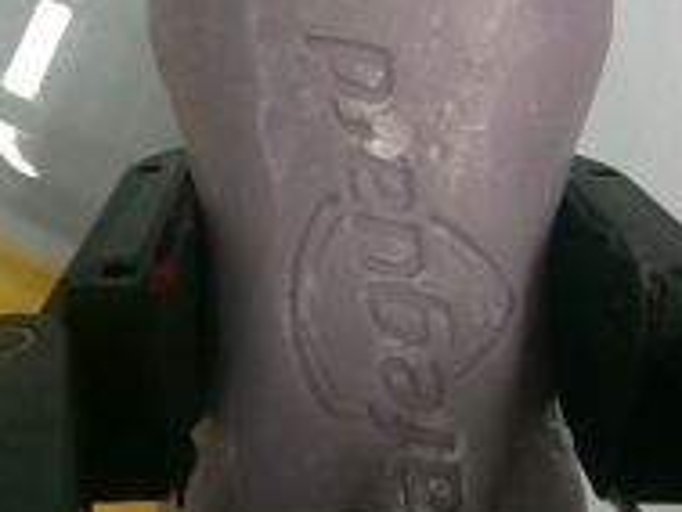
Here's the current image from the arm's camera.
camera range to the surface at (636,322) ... 7 cm.
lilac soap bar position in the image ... (380,243)
